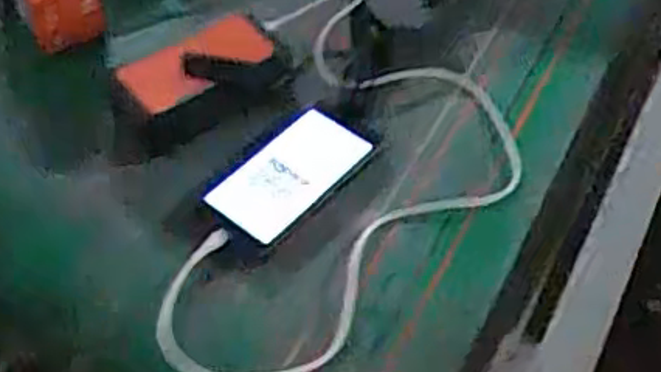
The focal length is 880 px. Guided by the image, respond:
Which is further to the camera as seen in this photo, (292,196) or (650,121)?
(650,121)

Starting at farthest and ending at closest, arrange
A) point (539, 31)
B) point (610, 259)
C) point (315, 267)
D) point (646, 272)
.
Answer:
point (646, 272)
point (539, 31)
point (610, 259)
point (315, 267)

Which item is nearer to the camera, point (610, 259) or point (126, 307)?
point (126, 307)

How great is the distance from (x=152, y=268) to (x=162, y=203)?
0.053 meters

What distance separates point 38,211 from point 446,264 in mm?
329

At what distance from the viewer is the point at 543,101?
841 mm

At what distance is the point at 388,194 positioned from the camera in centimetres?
70.9

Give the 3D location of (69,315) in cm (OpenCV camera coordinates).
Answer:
(-20.4, 10.1, 67.0)

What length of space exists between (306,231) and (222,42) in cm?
18.5

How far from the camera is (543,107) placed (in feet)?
2.737

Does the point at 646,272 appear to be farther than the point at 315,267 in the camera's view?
Yes

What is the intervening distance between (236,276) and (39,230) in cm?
17.1

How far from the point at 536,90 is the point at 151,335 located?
433mm

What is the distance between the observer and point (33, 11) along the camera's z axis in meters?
0.773

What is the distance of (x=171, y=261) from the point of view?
0.655 m

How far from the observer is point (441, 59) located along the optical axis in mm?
850

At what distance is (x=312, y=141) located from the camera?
72.7 cm

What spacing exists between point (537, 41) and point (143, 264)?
1.503 feet

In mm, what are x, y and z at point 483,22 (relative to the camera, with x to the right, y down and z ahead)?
(149, -161, 875)

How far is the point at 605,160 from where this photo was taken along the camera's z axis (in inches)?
30.14

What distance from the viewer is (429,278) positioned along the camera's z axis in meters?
0.702

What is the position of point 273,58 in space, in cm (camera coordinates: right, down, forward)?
(-4.9, -11.0, 75.1)

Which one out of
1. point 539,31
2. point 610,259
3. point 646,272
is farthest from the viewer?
point 646,272
